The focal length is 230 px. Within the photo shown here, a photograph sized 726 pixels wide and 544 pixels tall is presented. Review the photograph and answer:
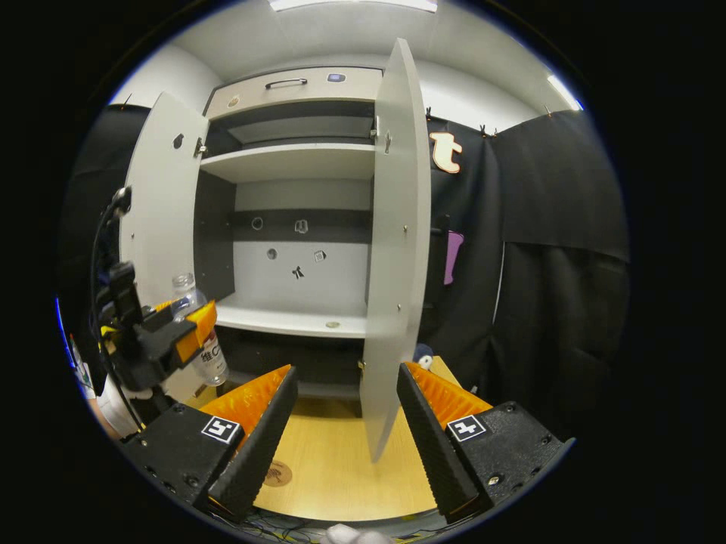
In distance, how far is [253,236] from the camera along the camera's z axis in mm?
712

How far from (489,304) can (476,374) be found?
54.4 cm

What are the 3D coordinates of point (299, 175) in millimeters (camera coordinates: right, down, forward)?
(-186, -345, 631)

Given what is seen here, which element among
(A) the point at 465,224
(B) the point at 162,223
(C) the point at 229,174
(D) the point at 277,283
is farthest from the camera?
(A) the point at 465,224

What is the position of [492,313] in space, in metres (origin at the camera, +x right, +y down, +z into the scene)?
(0.752, 0.246, 1.129)

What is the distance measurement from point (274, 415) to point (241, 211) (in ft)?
2.560

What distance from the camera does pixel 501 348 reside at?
1035mm

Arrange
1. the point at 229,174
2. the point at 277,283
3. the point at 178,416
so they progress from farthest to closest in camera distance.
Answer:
the point at 277,283 > the point at 229,174 > the point at 178,416

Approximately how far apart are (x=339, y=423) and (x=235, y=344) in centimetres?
45.3

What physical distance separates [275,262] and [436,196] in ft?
2.606

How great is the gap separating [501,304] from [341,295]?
0.914 metres

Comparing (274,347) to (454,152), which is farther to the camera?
(454,152)

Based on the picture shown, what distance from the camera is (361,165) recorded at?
1.750 feet

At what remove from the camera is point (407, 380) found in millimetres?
123

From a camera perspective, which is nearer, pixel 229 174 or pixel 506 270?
pixel 229 174

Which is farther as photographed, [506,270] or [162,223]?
[506,270]

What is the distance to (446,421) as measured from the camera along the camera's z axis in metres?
0.075

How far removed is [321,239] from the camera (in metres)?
0.735

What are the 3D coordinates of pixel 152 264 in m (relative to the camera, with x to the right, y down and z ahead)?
(-0.442, -0.034, 0.320)

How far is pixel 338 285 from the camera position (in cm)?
77.2

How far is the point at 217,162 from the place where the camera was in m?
0.412

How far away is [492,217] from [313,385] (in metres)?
1.200

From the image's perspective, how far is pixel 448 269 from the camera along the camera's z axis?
1.074 m
